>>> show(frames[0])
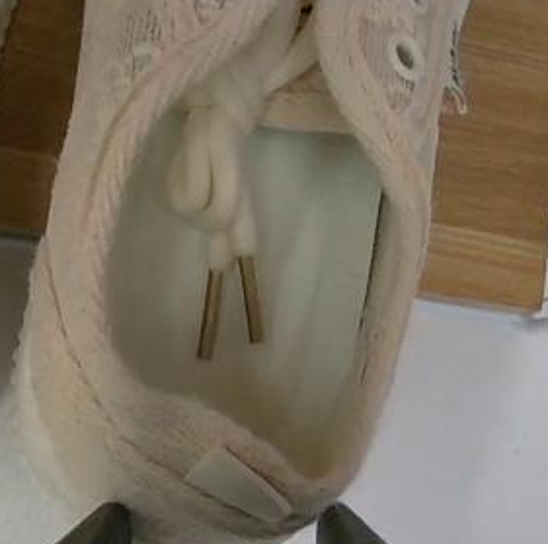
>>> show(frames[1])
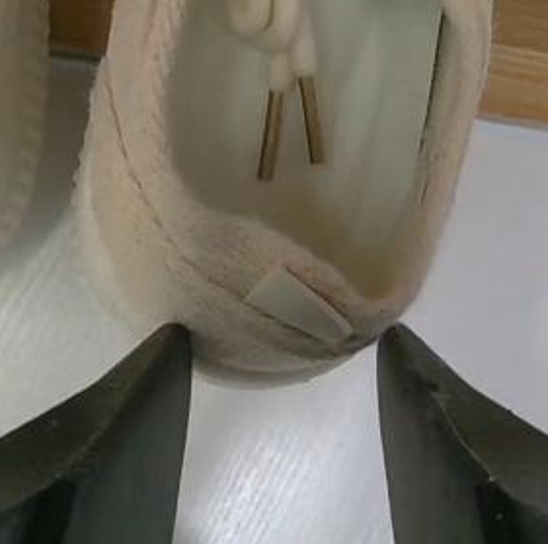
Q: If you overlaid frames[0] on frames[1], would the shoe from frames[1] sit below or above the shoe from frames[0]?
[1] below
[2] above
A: 2
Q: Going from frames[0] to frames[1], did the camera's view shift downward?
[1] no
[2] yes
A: 2
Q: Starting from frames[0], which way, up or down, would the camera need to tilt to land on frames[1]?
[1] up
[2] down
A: 2
